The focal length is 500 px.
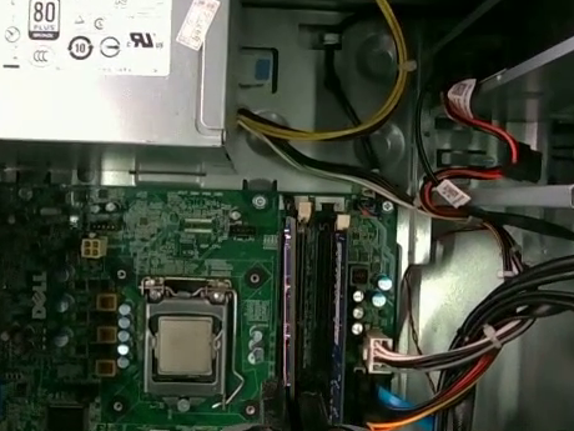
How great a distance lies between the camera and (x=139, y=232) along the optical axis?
10.83 inches

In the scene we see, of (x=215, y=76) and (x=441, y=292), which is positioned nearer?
(x=215, y=76)

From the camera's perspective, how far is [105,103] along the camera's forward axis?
13.5cm

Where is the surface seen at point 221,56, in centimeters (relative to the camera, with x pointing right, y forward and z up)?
(-1.8, 13.6, 4.4)

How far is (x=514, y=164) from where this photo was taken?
0.698 ft

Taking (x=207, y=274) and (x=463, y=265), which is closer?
(x=207, y=274)

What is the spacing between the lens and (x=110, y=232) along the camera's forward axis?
274 mm

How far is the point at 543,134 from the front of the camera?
0.296 meters

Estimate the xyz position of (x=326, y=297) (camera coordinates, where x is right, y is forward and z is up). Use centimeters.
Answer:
(2.1, 27.5, -4.5)

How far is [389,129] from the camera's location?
11.57 inches

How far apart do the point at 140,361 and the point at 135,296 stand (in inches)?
1.45

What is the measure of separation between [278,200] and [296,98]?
0.203ft

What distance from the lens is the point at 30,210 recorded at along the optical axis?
0.270 meters

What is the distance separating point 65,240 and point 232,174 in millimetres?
102

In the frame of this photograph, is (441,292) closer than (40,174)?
No

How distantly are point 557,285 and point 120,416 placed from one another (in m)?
0.236

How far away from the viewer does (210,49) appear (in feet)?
0.447
